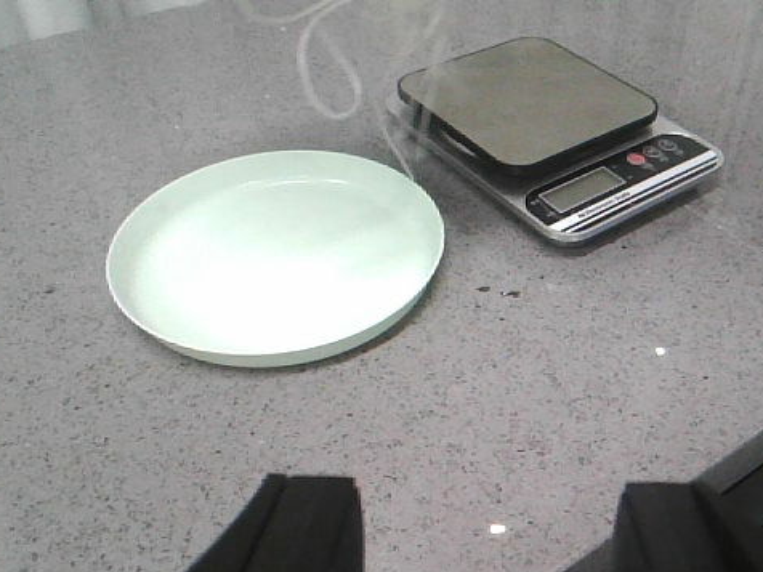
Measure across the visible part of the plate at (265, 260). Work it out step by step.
Real span ≈ 17.9 cm
Opposite edges: (108, 258), (440, 258)
Apparent span = 440 − 108 = 332 px
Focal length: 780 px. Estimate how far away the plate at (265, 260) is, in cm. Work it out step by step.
Depth = focal length × real span / apparent span = 780 × 17.9 / 332 = 42.1 cm
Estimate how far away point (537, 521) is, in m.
0.340
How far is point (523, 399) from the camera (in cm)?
38.9
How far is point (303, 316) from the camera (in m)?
0.423
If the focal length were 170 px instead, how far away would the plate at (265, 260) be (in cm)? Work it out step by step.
Depth = focal length × real span / apparent span = 170 × 17.9 / 332 = 9.2 cm
